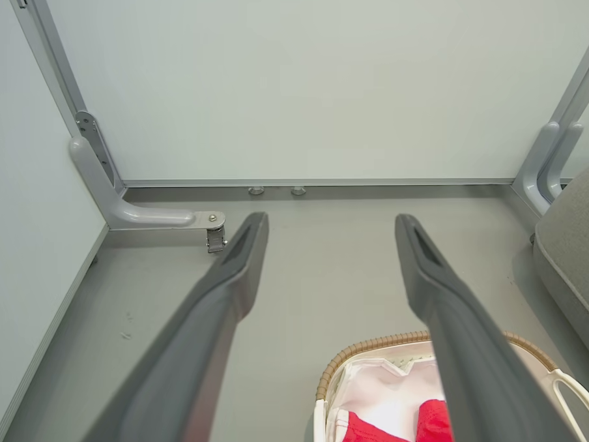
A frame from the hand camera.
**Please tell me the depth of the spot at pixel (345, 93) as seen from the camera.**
0.584 m

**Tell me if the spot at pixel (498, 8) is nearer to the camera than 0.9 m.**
Yes

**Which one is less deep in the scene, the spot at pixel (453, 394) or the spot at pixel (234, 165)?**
The spot at pixel (453, 394)

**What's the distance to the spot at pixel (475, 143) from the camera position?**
0.669 m

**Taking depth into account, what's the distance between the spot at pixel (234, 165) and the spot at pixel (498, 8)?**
0.567 m

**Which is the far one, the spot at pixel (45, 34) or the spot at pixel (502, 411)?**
The spot at pixel (45, 34)

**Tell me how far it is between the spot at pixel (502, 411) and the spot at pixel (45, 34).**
0.683 m

